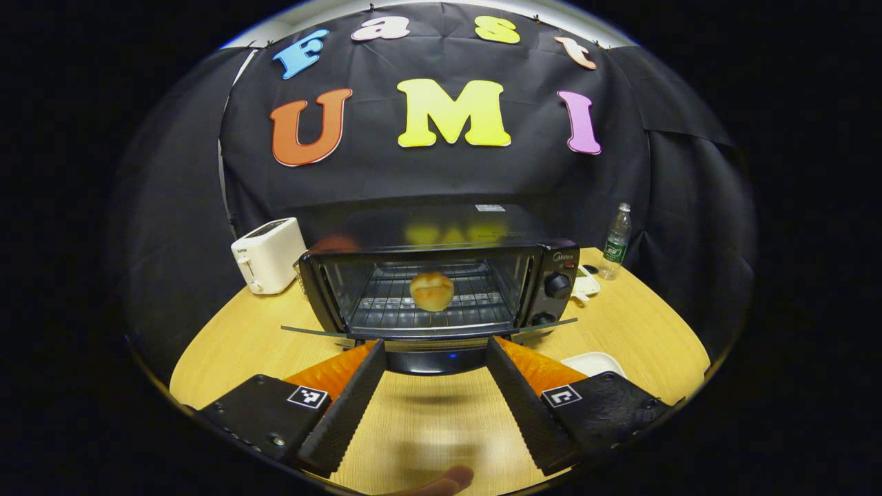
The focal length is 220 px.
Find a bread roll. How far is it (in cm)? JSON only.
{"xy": [430, 284], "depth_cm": 30.5}
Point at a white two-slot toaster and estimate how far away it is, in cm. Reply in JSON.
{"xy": [267, 250], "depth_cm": 38.7}
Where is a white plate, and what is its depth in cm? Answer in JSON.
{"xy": [595, 362], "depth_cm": 21.8}
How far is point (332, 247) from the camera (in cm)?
22.5
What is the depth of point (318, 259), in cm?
21.1
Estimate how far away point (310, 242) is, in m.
0.617
